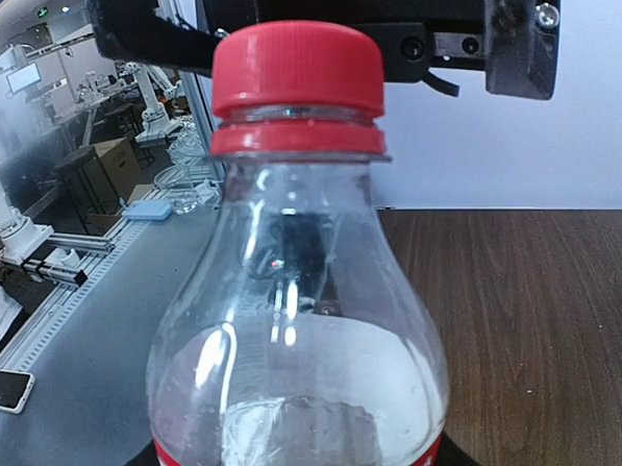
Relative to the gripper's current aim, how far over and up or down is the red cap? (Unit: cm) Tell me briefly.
0.3 cm left and 8.8 cm up, roughly.
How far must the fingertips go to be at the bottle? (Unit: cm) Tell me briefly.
5.2 cm.
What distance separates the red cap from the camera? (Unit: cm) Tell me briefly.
About 5.6 cm.
